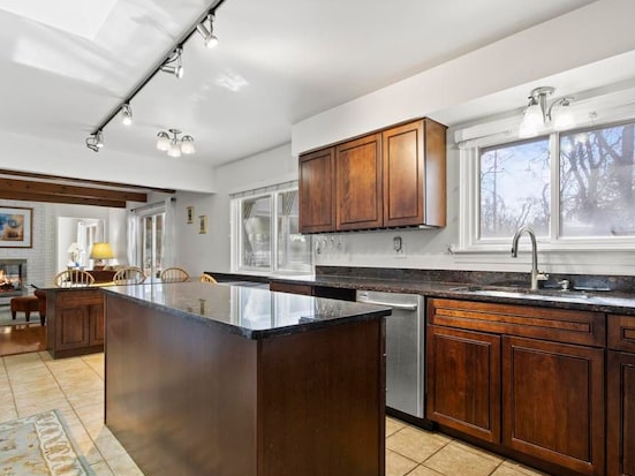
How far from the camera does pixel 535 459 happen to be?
6.53 feet

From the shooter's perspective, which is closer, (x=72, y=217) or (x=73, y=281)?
(x=73, y=281)

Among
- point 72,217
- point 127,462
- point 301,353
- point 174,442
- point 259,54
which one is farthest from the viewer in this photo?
point 72,217

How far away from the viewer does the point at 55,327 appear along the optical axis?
4146 millimetres

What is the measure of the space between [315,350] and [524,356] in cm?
126

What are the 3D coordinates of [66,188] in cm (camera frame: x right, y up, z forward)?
(-432, 85, 688)

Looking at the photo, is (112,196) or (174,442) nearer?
(174,442)

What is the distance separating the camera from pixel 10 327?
19.2 feet

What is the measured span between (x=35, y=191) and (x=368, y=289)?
6801mm

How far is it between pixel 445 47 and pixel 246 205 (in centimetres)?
358

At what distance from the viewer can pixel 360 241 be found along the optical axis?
3651mm

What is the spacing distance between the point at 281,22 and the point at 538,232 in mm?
2072

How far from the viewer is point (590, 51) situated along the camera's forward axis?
1.97 m

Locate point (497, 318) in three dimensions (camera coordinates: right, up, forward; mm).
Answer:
(970, -435, 2073)

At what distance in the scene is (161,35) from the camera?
228 cm

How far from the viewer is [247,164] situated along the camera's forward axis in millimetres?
5210

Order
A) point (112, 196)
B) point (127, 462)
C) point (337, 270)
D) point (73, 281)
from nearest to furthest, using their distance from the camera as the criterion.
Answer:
point (127, 462), point (337, 270), point (73, 281), point (112, 196)

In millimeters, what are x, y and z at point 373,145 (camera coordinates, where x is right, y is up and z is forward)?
(452, 732, 3097)

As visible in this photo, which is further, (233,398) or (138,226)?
(138,226)

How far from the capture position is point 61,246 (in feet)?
31.2

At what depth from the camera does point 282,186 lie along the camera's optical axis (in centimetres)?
471

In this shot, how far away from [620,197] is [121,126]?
13.8 feet

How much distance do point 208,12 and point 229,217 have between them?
3689mm
